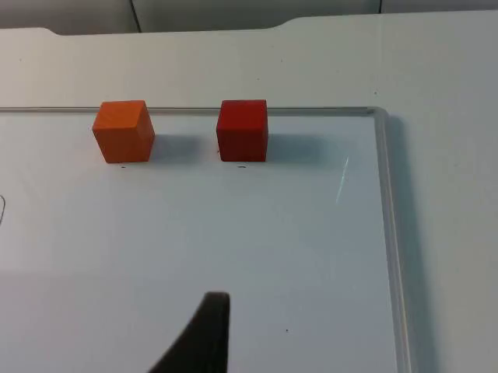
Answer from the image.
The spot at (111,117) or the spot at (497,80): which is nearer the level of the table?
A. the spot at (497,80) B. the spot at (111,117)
A
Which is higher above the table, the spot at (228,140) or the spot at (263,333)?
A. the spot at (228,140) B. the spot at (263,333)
A
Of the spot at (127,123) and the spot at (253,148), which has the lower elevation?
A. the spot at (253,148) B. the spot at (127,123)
A
